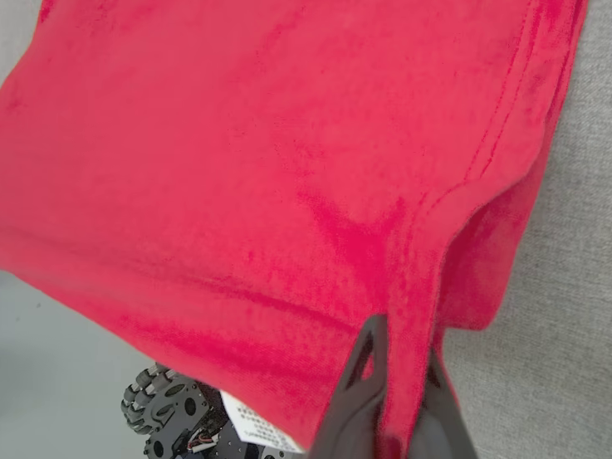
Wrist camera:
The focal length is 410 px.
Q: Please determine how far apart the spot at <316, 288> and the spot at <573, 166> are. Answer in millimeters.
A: Approx. 96 mm
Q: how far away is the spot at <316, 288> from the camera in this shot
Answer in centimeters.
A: Approx. 15.2 cm
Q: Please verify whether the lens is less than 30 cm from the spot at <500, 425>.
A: Yes
